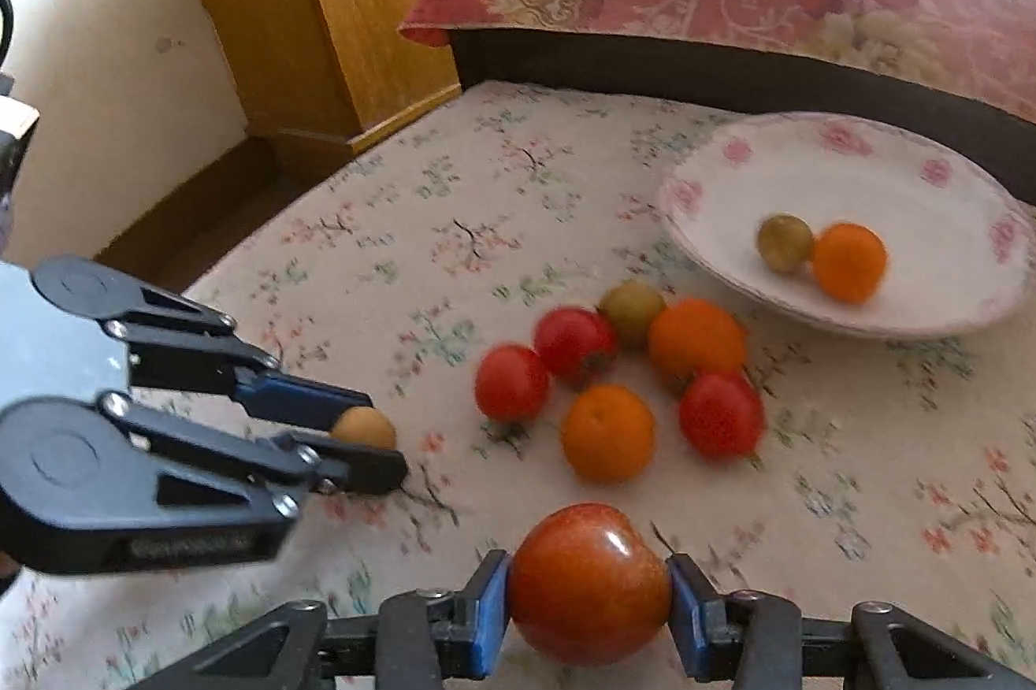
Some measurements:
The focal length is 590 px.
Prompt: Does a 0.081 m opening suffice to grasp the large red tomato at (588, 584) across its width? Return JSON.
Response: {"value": true}

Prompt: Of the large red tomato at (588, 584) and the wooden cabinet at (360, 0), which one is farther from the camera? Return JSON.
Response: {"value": "wooden cabinet"}

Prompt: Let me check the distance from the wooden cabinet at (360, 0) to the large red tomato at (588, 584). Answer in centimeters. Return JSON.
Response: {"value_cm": 86.9}

